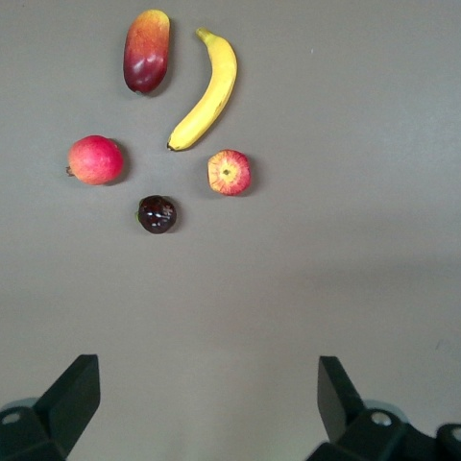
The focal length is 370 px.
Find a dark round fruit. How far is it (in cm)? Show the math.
Location: (157, 215)
Edge pixels: (142, 199), (170, 228)
Apparent span = sqrt((170 - 142)^2 + (228 - 199)^2) = 40 px
Actual span: about 6.2 cm
Depth = focal length * actual span / apparent span = 370 * 6.2 / 40 = 57.4 cm
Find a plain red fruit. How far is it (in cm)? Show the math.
Location: (95, 157)
Edge pixels: (70, 148), (119, 172)
Apparent span = sqrt((119 - 70)^2 + (172 - 148)^2) = 55 px
Actual span: about 7.8 cm
Depth = focal length * actual span / apparent span = 370 * 7.8 / 55 = 52.5 cm
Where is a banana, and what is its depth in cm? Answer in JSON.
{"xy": [204, 114], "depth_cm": 56.2}
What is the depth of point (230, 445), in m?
0.674
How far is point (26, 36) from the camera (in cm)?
59.4
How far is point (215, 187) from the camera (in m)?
0.553
